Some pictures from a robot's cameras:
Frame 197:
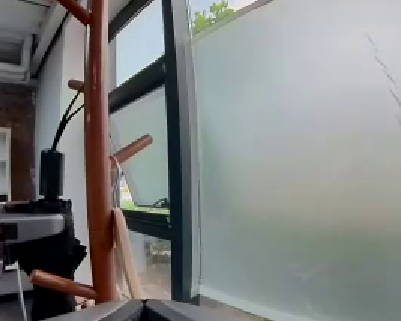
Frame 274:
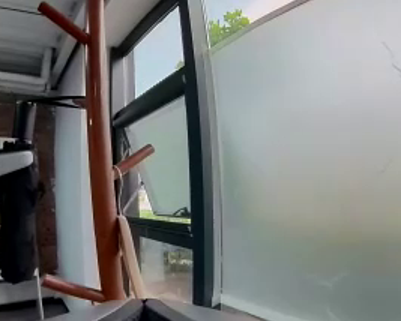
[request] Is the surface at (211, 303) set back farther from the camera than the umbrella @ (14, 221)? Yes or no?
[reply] Yes.
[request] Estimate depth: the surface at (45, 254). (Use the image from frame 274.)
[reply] The picture puts the surface at (45, 254) at a depth of 206.8 centimeters.
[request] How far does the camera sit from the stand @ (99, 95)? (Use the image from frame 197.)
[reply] The z-distance from the camera to the stand @ (99, 95) is 27.5 centimeters.
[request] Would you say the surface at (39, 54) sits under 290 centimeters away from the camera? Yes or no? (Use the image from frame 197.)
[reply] Yes.
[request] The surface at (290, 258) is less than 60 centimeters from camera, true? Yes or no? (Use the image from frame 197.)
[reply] No.
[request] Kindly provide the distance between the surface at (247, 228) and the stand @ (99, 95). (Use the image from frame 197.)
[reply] The Euclidean distance from the surface at (247, 228) to the stand @ (99, 95) measures 82.0 centimeters.
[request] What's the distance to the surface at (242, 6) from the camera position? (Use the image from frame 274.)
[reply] The z-distance from the camera to the surface at (242, 6) is 108.2 centimeters.
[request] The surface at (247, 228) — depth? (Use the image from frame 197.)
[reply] The camera depth at the surface at (247, 228) is 93.2 centimeters.
